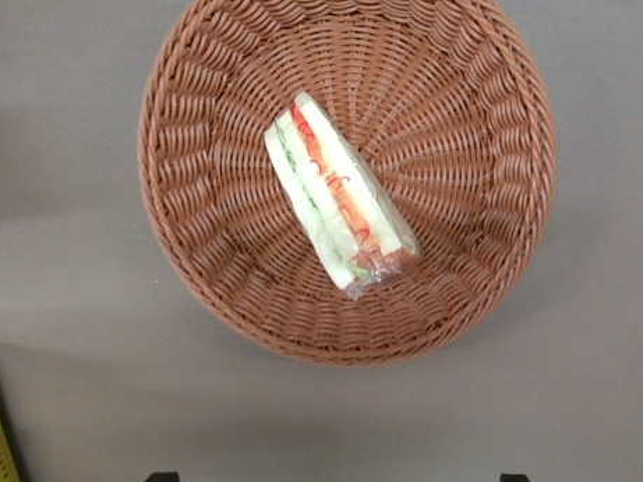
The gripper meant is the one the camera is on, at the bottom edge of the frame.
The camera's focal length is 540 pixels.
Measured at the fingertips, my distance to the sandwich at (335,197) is 21.9 centimetres.
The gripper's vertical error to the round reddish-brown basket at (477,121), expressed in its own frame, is 15.0 centimetres up.
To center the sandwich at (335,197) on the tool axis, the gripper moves 1.8 centimetres left and 9.2 centimetres up.
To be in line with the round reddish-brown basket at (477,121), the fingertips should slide 8.4 centimetres right.
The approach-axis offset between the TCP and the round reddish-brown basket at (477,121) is 27.2 centimetres.
